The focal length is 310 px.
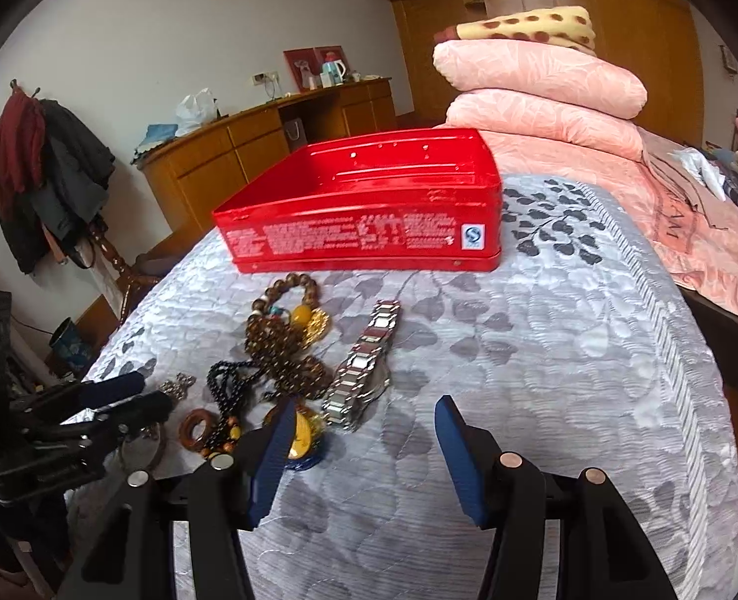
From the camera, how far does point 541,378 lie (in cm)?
14.1

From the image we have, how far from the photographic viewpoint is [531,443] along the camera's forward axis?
0.117 metres

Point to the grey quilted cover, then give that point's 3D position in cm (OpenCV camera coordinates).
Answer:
(538, 357), at (9.7, 3.1, 15.1)

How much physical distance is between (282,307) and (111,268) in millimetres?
1599

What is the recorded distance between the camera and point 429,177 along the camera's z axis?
38.0 centimetres

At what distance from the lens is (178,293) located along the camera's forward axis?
285mm

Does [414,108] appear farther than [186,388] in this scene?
Yes

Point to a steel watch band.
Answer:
(365, 367)

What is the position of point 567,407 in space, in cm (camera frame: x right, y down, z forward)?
(10.2, 5.3, 12.5)

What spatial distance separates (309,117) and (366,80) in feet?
1.947

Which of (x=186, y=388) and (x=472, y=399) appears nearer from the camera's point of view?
(x=472, y=399)

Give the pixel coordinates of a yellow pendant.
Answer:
(299, 436)

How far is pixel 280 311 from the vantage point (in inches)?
8.69

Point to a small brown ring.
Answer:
(197,429)

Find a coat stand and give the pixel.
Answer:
[44,159]

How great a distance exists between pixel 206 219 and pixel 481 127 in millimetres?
1350

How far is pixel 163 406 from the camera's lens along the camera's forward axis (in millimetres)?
144

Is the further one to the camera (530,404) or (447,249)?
(447,249)

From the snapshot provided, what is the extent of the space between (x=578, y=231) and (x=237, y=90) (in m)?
2.327

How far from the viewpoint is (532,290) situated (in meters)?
0.192

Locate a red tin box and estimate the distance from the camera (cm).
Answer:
(365,224), 21.3 cm

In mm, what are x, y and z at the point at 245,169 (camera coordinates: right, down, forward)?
(-689, -748, 1502)

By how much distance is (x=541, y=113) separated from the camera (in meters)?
0.632
